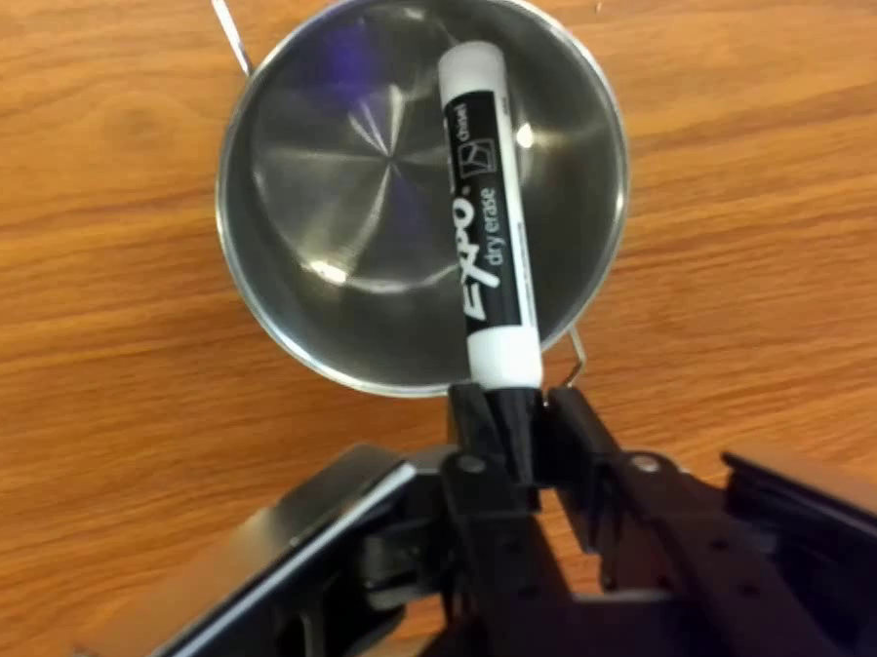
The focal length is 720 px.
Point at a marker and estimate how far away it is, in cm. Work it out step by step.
Pixel: (490, 230)
Edges: (460, 267), (527, 258)
Apparent span = √((527 - 460)² + (267 - 258)²) = 68 px
Physical span ≈ 1.6 cm
Depth = focal length × physical span / apparent span = 720 × 1.6 / 68 = 16.9 cm
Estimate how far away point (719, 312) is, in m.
0.28
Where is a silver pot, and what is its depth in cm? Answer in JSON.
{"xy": [334, 164], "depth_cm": 22.3}
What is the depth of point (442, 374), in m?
0.20
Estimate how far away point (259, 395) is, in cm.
27.3
